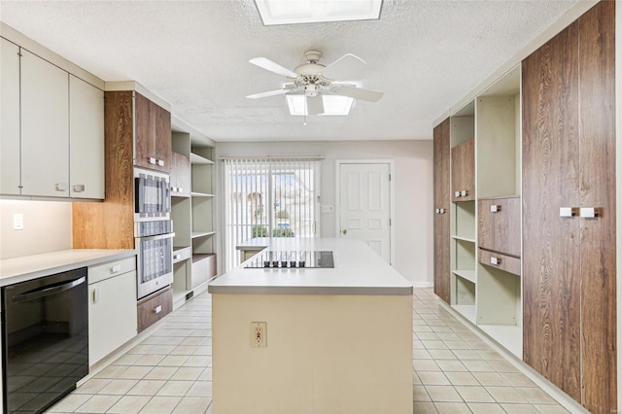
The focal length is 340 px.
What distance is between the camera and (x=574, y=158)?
6.24ft

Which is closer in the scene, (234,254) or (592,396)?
(592,396)

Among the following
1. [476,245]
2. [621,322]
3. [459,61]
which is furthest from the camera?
[476,245]

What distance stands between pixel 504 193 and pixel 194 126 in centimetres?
382

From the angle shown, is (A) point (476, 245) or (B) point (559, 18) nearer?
(B) point (559, 18)

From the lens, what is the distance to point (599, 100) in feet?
5.66

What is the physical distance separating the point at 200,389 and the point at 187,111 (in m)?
2.89

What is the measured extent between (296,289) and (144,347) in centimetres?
219

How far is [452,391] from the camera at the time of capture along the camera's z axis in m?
2.27

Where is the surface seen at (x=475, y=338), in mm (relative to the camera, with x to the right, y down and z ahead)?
(1547, 1236, 3199)

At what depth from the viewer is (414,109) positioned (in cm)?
385

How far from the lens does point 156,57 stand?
8.26 ft

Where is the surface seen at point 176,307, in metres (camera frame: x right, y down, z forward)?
(-1.63, 1.22, 4.12)

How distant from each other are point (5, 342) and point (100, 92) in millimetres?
2069

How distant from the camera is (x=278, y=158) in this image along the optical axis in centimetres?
550

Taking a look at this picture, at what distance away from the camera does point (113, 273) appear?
2668 mm

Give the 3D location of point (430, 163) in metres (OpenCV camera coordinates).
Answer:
(1.92, -0.70, 5.49)

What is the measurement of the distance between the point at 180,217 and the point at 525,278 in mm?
3912

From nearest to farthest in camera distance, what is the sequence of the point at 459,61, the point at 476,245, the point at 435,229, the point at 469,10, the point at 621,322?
the point at 621,322, the point at 469,10, the point at 459,61, the point at 476,245, the point at 435,229

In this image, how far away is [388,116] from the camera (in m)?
4.09

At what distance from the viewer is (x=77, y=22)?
2.03 m

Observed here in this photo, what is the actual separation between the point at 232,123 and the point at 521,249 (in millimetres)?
3506

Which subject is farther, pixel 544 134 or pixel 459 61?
pixel 459 61
